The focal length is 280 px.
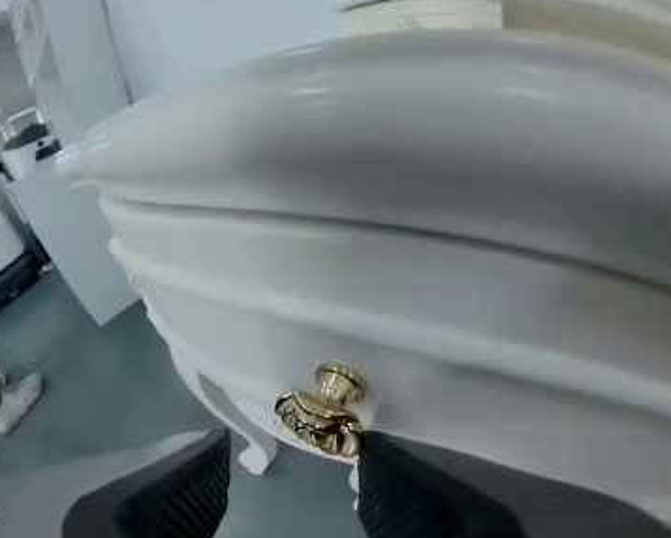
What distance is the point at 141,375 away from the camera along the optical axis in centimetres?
83.3

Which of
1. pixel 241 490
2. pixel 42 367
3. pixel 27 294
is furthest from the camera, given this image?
pixel 27 294

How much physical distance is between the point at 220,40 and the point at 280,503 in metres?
1.101

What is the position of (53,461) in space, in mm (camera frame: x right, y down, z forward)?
(-911, 636, 524)

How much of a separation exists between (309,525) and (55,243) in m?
1.302

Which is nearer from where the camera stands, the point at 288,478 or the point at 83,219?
the point at 288,478

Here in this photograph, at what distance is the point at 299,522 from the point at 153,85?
4.540 ft

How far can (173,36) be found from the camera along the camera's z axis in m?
0.630

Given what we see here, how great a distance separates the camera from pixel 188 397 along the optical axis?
765 millimetres

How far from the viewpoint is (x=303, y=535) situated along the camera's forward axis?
0.434 meters

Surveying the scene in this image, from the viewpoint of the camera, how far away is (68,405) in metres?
0.705

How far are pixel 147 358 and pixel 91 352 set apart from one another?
338mm

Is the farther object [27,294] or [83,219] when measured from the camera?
[27,294]

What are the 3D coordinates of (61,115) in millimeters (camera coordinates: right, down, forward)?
(-1501, -921, 1051)

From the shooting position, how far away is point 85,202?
2.888 feet

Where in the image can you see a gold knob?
[327,409]

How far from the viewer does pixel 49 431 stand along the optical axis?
0.606 meters

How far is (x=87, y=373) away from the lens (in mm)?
827
